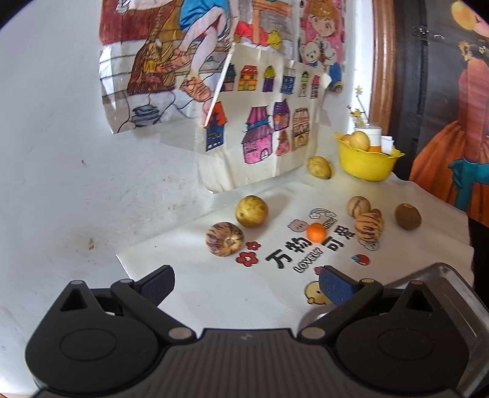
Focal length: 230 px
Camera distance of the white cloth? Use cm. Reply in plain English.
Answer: It's 54 centimetres away.
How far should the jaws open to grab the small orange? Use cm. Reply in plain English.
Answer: 3 centimetres
